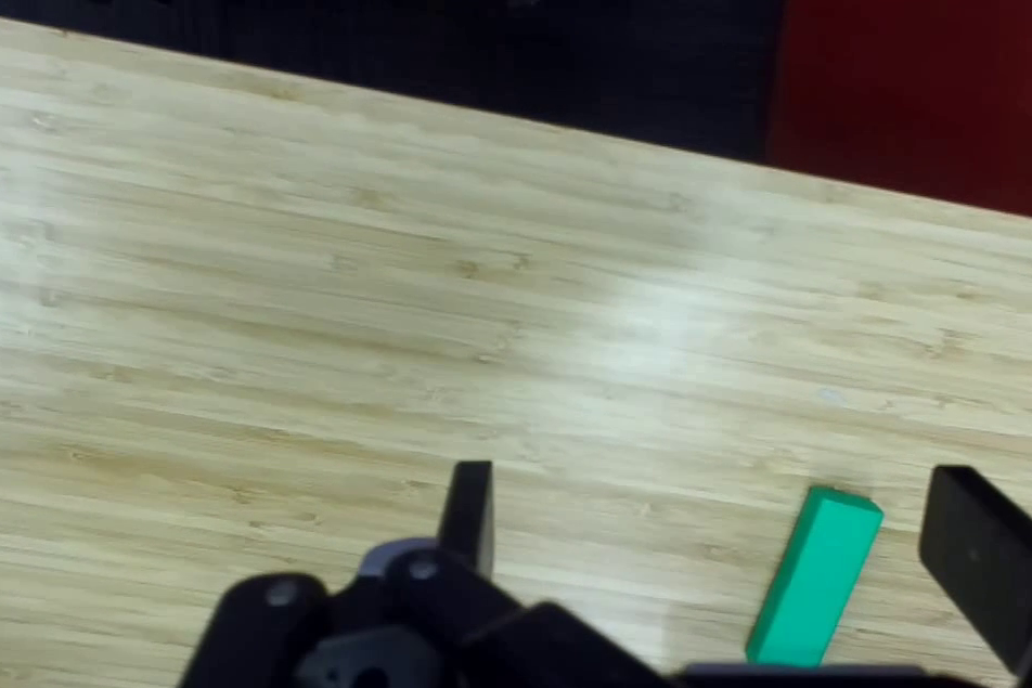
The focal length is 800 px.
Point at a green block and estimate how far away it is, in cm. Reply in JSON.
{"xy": [838, 518], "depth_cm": 33.9}
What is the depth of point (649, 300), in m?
0.33
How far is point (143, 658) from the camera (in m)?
0.37
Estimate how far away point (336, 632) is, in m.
0.11
